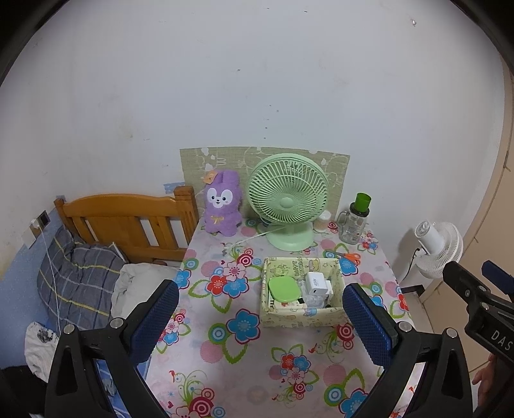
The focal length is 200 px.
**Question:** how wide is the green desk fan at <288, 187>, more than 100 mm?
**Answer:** Yep

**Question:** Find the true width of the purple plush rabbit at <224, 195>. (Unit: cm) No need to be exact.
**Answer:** Looks like 12 cm.

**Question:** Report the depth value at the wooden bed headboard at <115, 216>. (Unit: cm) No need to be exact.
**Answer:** 76 cm.

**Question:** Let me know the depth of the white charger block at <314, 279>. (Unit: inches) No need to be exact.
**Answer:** Close to 19 in.

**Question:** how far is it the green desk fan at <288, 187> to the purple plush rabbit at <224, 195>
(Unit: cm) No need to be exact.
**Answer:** I'd say 26 cm.

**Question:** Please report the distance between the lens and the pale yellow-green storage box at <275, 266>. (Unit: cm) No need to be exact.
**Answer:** Estimated at 51 cm.

